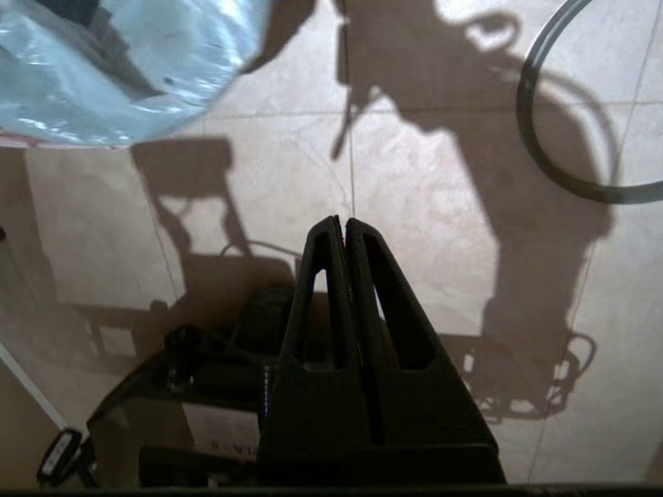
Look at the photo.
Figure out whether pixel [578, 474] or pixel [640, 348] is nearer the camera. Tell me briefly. Pixel [640, 348] is the nearer one.
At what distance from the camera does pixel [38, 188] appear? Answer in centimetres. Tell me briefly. It's roughly 67.2 cm from the lens.
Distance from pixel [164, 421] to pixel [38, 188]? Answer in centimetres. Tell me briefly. Just about 43.1 cm.
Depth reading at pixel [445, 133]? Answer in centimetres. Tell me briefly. Close to 53.5 cm.
